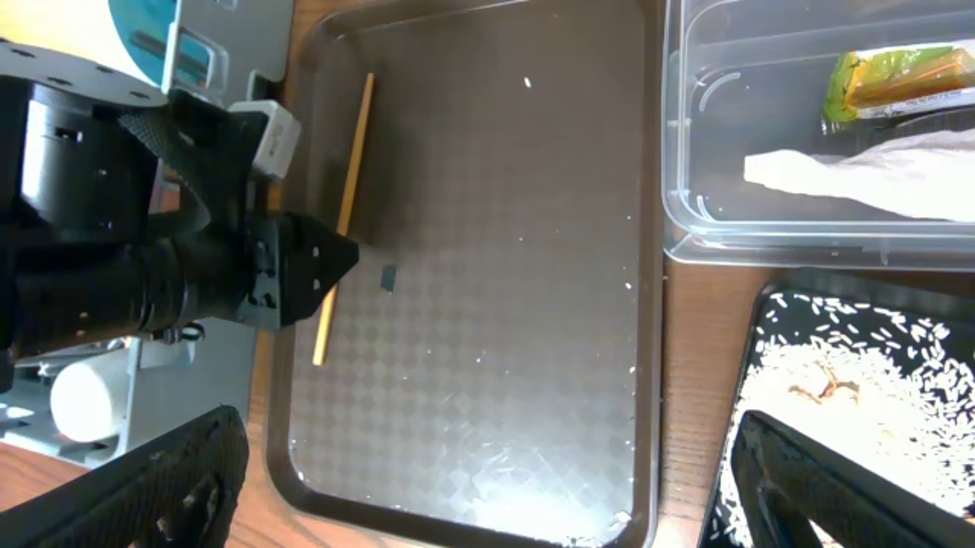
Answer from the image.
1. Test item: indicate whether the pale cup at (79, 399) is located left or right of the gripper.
left
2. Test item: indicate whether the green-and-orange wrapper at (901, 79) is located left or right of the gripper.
right
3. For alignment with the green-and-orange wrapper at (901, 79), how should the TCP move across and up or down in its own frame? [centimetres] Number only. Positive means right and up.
[21.5, 5.6]
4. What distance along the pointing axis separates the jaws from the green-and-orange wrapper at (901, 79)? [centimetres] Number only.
20.1
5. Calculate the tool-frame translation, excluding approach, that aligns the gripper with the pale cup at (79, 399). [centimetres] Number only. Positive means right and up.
[-28.6, -15.4]
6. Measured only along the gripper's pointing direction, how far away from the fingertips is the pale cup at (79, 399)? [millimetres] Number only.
203
